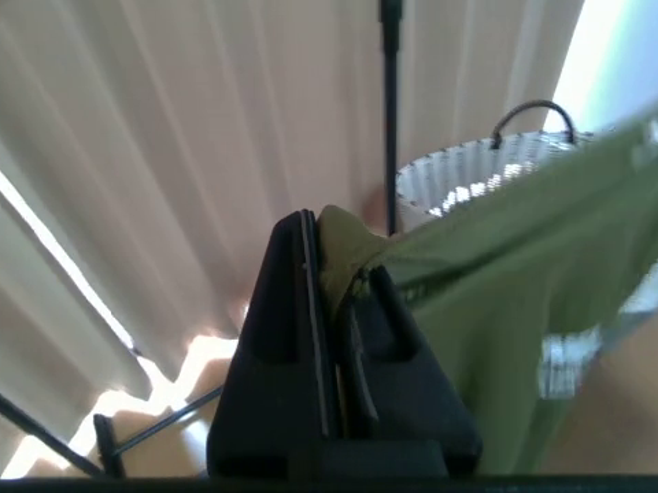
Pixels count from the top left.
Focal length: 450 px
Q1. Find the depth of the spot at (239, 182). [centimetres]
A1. 88 centimetres

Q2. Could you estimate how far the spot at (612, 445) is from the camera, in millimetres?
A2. 956 millimetres

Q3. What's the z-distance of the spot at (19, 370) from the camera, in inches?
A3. 33 inches

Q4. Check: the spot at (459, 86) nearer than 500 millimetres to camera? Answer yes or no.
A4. No

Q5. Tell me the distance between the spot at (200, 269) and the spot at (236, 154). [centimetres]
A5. 27 centimetres

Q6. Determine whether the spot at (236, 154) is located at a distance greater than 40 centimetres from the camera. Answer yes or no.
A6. Yes

